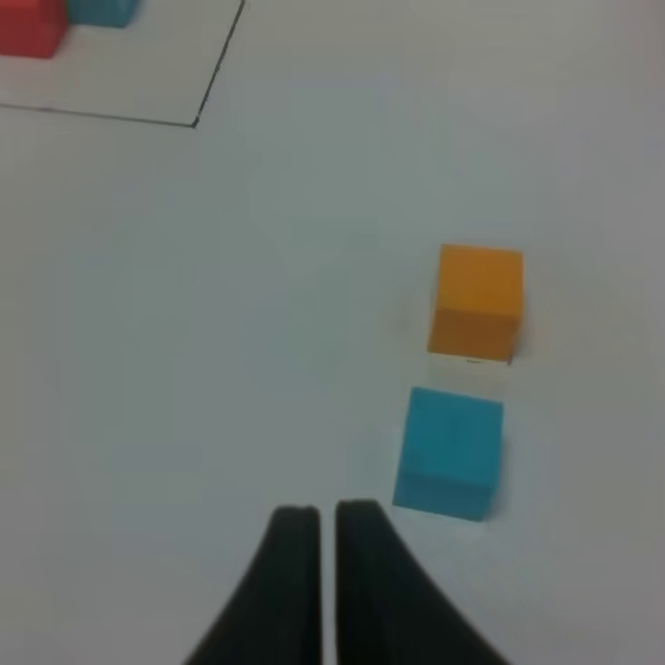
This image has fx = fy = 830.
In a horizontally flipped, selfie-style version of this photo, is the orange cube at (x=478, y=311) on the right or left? Left
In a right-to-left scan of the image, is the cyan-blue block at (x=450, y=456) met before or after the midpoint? Before
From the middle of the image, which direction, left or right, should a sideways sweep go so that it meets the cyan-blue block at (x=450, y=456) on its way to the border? Right
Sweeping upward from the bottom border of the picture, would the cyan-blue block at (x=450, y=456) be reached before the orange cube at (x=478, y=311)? Yes
